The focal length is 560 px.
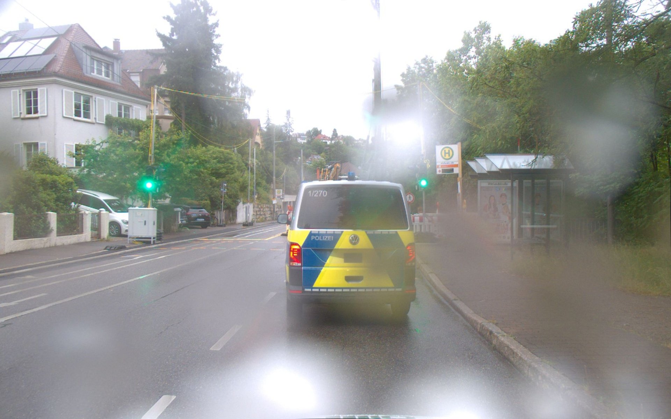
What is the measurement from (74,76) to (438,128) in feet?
73.2

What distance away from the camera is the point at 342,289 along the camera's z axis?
7540mm

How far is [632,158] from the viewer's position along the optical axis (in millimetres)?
18504

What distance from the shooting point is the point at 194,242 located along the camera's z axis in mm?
24285

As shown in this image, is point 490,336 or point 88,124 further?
point 88,124

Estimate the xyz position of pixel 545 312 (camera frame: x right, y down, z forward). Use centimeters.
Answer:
(285, 142, 787)

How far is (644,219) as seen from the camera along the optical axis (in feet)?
54.6

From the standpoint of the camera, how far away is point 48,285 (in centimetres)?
1081

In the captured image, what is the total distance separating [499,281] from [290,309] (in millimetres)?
5266

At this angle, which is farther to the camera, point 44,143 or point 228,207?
point 228,207

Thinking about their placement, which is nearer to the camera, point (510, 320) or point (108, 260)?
point (510, 320)

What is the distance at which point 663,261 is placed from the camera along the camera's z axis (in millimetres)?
11219

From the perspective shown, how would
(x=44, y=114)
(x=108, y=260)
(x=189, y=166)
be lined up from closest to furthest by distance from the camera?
(x=108, y=260) < (x=189, y=166) < (x=44, y=114)

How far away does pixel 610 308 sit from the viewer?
8.29 m

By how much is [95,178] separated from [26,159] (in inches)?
186

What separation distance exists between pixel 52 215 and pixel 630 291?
56.9 feet

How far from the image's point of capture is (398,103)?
179 ft

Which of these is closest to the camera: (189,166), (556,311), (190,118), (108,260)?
(556,311)

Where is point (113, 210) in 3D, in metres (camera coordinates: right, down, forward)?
(-10.44, 0.18, 25.91)

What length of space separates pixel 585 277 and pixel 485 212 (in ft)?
25.3

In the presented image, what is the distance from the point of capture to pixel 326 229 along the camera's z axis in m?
7.53

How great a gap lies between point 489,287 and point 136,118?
34.8m

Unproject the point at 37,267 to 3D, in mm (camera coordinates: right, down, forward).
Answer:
(-7439, 1442, 13854)
